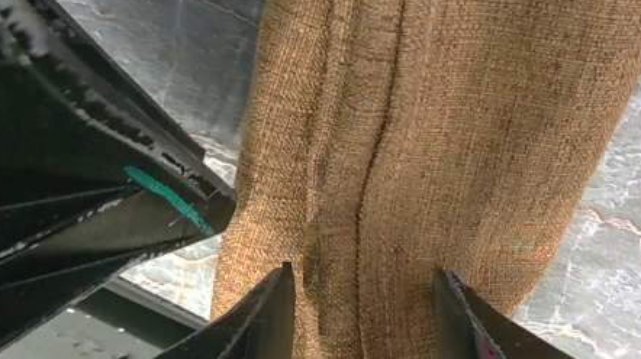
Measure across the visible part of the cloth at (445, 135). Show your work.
Real size ≈ 8.6 cm
Edges: (258, 48), (579, 197)
Apparent size = sqrt((579 - 258)^2 + (197 - 48)^2) = 354 px
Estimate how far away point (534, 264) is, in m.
0.154
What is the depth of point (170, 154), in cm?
10.6
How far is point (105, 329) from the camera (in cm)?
20.6
